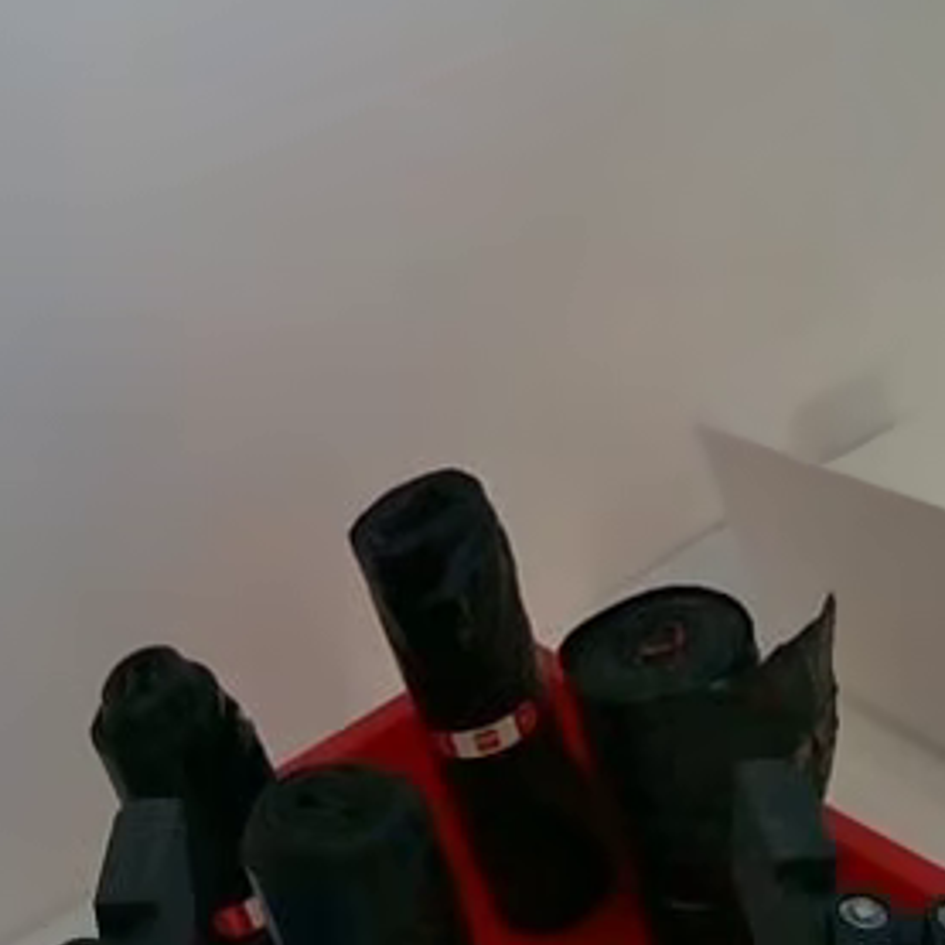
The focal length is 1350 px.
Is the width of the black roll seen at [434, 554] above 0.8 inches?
yep
